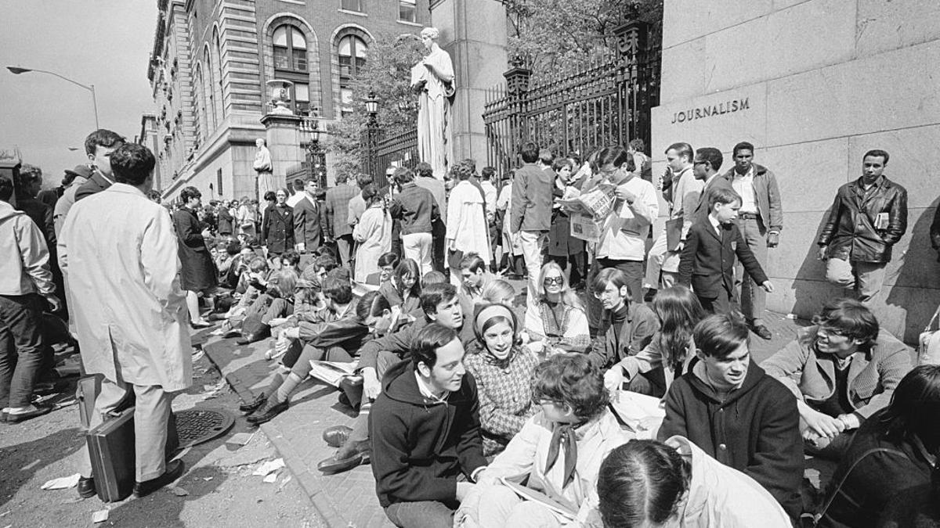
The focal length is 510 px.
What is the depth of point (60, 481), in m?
3.97
